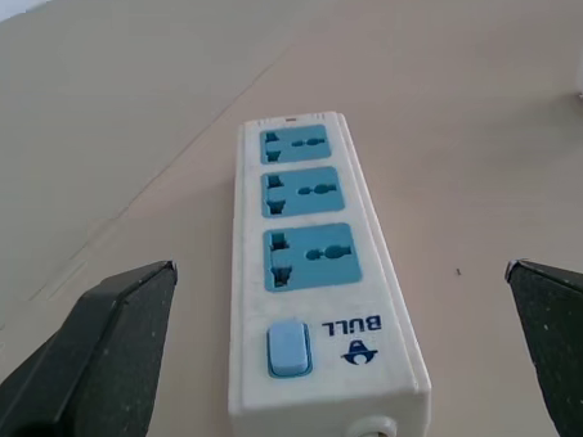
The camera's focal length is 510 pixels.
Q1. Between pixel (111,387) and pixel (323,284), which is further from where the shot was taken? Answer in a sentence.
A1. Between pixel (111,387) and pixel (323,284), the one that lies farther from the camera is pixel (323,284).

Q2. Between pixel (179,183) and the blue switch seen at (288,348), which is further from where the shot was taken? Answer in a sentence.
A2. Between pixel (179,183) and the blue switch seen at (288,348), the one that lies farther from the camera is pixel (179,183).

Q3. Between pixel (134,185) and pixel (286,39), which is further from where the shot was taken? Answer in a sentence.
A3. Between pixel (134,185) and pixel (286,39), the one that lies farther from the camera is pixel (286,39).

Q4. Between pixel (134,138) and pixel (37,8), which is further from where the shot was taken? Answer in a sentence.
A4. Between pixel (134,138) and pixel (37,8), the one that lies farther from the camera is pixel (37,8).

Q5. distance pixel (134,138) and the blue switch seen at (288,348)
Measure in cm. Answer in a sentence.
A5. A straight line from pixel (134,138) to the blue switch seen at (288,348) would be 25cm long.

